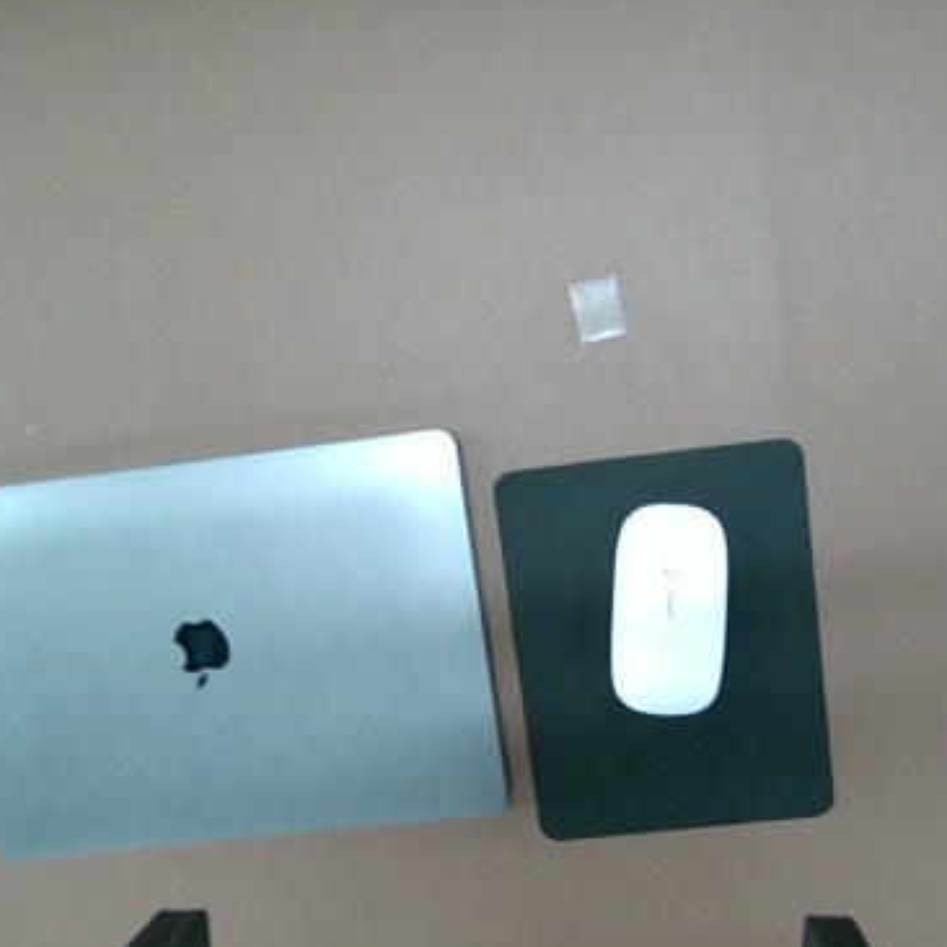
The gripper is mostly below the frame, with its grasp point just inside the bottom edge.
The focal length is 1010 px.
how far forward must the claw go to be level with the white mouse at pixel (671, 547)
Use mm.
roughly 367 mm

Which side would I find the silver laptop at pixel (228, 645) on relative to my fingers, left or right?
left

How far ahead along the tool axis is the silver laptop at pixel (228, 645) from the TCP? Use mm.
roughly 385 mm

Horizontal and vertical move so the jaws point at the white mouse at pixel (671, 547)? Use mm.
right: 62 mm and up: 37 mm

